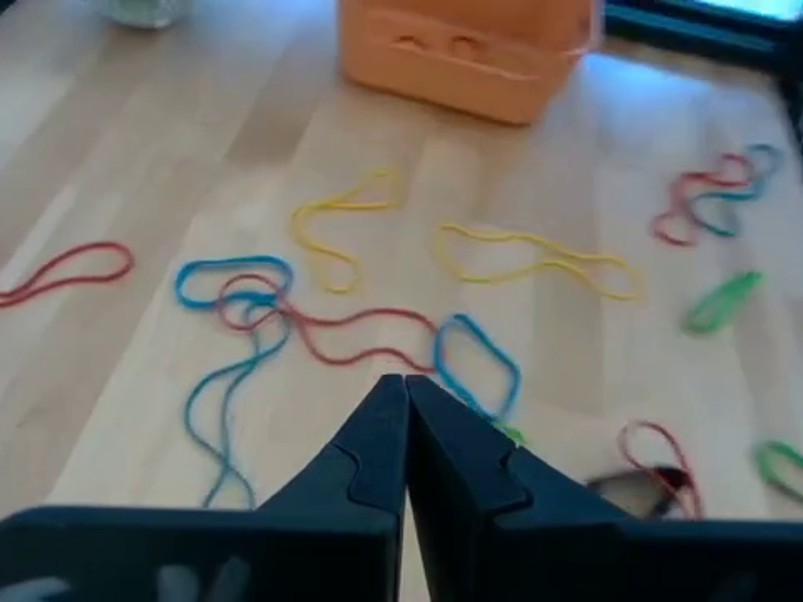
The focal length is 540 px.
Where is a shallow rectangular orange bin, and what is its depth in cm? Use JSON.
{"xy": [484, 39], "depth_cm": 51.0}
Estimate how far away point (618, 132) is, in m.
0.467
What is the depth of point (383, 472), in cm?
6.7
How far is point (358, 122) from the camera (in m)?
0.436
